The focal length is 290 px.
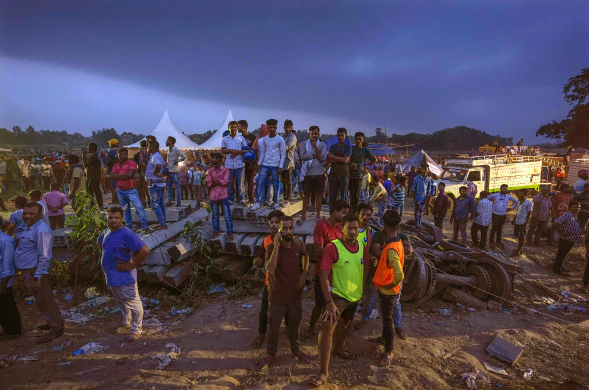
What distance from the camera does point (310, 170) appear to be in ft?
20.5

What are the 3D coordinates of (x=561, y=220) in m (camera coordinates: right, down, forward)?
(6.40, 0.61, 6.96)

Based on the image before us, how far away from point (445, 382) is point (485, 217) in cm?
616

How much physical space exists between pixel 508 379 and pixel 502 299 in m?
2.28

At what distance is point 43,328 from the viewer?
4574mm

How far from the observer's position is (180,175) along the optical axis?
13734 millimetres

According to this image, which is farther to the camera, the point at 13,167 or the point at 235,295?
the point at 13,167

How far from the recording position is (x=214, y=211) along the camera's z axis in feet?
20.0

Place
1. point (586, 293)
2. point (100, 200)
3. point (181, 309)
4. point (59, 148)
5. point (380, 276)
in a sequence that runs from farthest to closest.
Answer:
point (59, 148)
point (100, 200)
point (586, 293)
point (181, 309)
point (380, 276)

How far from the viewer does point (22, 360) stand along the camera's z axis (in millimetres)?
3816

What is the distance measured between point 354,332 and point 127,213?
4937 millimetres

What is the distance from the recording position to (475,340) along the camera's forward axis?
4512 millimetres

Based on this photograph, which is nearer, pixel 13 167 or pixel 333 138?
pixel 333 138

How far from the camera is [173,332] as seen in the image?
14.9 feet

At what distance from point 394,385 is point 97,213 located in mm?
6206

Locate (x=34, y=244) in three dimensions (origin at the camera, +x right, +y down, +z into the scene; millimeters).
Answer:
(-3759, 713, 4191)

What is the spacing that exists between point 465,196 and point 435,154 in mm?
44437

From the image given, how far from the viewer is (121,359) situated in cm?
380

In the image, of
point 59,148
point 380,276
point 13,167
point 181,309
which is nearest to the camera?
point 380,276

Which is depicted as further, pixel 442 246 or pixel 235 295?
pixel 442 246

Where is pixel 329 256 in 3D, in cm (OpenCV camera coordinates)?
(39, 69, 329)

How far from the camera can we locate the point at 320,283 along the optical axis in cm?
327

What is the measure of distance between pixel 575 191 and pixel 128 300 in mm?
13014
